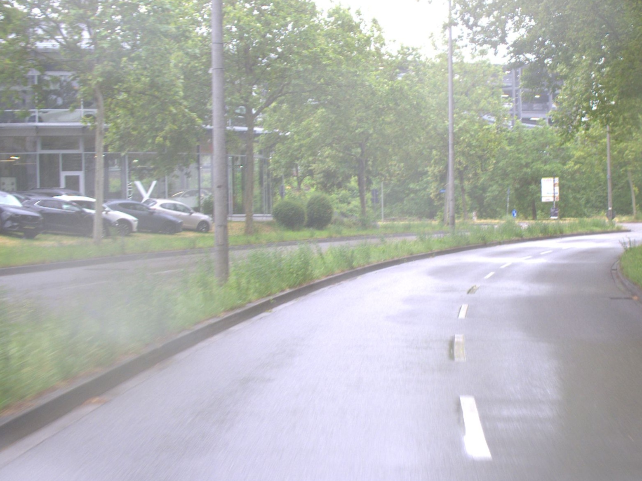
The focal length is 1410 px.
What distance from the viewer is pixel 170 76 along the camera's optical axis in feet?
153

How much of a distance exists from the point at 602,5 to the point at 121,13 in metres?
15.0

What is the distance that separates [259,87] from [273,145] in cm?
1745

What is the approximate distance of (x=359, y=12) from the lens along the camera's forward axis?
2352 inches

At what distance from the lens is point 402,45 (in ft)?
245

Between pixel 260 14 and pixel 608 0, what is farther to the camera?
pixel 260 14

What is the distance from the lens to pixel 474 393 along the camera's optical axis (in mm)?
12020

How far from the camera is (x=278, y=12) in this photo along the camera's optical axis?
5848 centimetres

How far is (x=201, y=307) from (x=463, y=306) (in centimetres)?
591

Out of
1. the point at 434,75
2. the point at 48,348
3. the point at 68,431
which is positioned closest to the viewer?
the point at 68,431

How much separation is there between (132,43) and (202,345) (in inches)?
1069

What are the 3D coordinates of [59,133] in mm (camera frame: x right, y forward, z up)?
(-13682, 74336, 5588)

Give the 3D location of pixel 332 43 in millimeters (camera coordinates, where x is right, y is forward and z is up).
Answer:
(450, 55689, 7735)

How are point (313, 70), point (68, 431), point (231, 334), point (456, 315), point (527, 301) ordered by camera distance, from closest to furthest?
point (68, 431) → point (231, 334) → point (456, 315) → point (527, 301) → point (313, 70)

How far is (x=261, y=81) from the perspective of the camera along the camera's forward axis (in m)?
59.3

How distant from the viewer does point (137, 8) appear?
43003mm

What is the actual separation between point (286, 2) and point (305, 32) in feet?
4.74

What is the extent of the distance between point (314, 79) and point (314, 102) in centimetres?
660

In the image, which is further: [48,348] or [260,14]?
[260,14]

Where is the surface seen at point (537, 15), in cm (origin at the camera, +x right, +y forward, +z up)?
(622, 4038, 642)

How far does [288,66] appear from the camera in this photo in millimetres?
57803

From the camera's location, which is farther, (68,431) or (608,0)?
(608,0)

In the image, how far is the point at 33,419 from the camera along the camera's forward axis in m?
9.48
